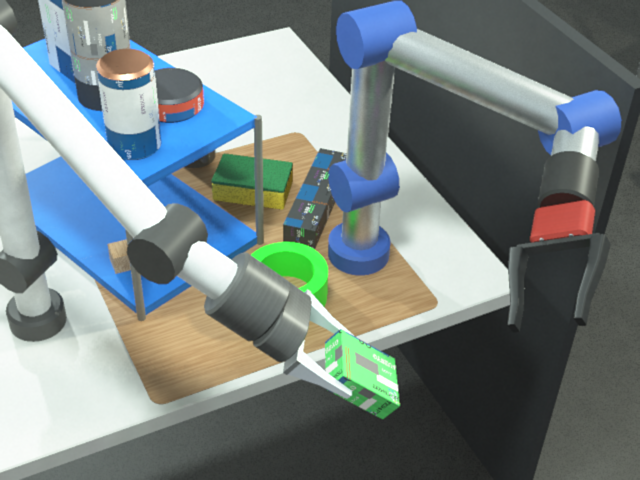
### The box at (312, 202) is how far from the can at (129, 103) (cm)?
38 centimetres

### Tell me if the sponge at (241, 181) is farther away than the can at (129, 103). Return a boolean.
True

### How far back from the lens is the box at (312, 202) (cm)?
145 centimetres

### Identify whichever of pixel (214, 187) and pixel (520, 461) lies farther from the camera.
Pixel (520, 461)

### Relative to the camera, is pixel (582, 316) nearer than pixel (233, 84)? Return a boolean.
True

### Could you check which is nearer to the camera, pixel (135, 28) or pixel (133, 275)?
Pixel (133, 275)

